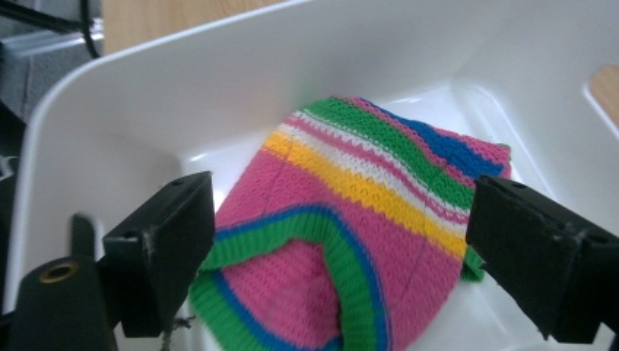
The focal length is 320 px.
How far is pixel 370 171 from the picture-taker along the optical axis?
16.3cm

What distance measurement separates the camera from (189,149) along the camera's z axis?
0.744 ft

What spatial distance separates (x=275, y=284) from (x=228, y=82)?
12.1 cm

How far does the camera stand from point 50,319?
0.05 meters

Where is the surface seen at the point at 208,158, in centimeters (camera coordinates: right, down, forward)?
(-7.4, -1.2, 23.2)

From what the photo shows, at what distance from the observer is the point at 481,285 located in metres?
0.19

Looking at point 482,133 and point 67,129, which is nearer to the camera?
point 67,129

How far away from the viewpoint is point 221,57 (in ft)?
0.55

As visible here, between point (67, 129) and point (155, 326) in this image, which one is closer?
point (155, 326)

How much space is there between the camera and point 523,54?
0.20m

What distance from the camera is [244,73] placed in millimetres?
182

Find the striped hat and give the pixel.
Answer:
[351,220]

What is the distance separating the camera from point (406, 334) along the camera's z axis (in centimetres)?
15.5

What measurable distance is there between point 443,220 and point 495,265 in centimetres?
10.2

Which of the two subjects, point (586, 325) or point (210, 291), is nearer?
point (586, 325)

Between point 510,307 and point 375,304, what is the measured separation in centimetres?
9.5

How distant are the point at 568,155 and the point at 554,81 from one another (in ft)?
0.15

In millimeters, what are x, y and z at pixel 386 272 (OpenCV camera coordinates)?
(37, 47, 153)
